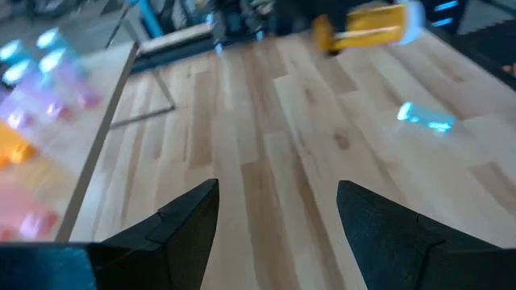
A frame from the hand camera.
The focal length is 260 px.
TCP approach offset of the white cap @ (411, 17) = 10.1 cm
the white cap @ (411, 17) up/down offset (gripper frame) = 7.9 cm up
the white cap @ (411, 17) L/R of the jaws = right
